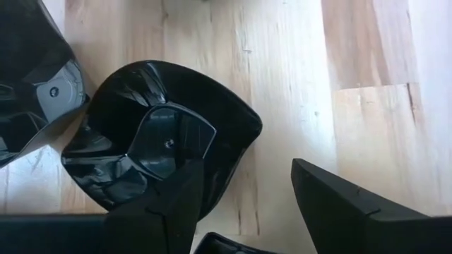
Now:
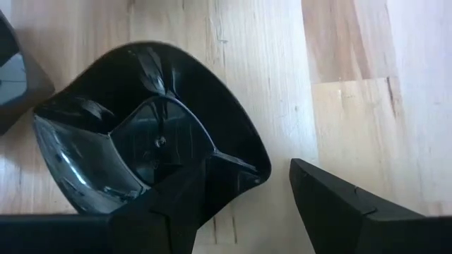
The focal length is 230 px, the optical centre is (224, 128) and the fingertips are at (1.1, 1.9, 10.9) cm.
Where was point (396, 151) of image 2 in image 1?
[415, 155]
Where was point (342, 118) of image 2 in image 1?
[360, 123]
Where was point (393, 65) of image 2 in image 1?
[414, 72]
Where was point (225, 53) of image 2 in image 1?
[250, 62]
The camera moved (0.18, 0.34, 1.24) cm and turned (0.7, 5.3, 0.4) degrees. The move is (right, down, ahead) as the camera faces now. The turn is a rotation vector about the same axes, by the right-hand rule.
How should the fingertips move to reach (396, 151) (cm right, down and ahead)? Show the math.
Same point in image 1: (415, 155)
Lens distortion: small
Without the rotation = (415, 155) rotated by (-0.7, -5.3, -0.4) degrees = (382, 155)
Shift in x = 382 - 396 = -14 px
Pixels from centre = 382 - 224 = 158 px
Depth = (focal length * move right - pixels from centre * move ahead) / shift = (230 * 0.18 - 158 * 1.24) / (-14) = (41.4 - 195.92) / (-14) = -154.52 / (-14) = 11.0 cm
Right of the camera = (x - centre x) * depth / focal length = (396 - 224) * 11.0 / 230 = 8.2 cm
Down from the camera = (y - centre y) * depth / focal length = (151 - 128) * 11.0 / 230 = 1.1 cm
Offset = (right, down, depth) - fingertips = (8.2, 1.1, 11.0) - (1.1, 1.9, 10.9) = (7.1, -0.8, 0.1) cm
Would the fingertips close on that exact spot? no
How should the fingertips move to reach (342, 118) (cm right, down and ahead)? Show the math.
Same point in image 1: (360, 123)
Lens distortion: small
Without the rotation = (360, 123) rotated by (-0.7, -5.3, -0.4) degrees = (333, 125)
Shift in x = 333 - 342 = -9 px, too small to triangulate
Depth: about 11.5 cm
Right of the camera = (x - centre x) * depth / focal length = (342 - 224) * 11.5 / 230 = 5.9 cm
Down from the camera = (y - centre y) * depth / focal length = (118 - 128) * 11.5 / 230 = -0.5 cm
Offset = (right, down, depth) - fingertips = (5.9, -0.5, 11.5) - (1.1, 1.9, 10.9) = (4.8, -2.4, 0.6) cm
Would the fingertips close on that exact spot? no
